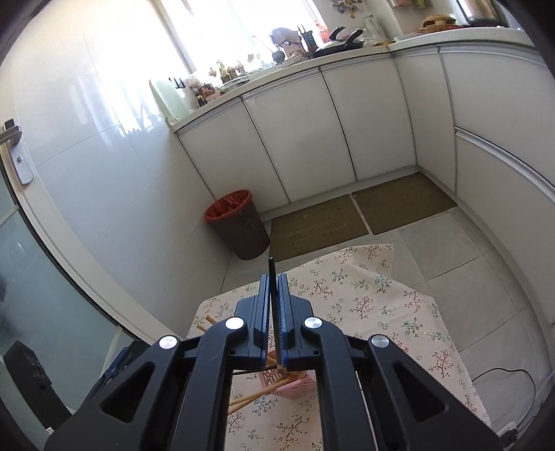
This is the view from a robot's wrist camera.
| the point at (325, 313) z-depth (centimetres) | 42.7 |
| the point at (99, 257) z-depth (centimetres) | 45.6 |
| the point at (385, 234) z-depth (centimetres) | 85.9 |
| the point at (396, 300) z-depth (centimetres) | 37.5 |
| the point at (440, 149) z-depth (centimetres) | 70.2 |
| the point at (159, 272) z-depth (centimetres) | 67.7 |
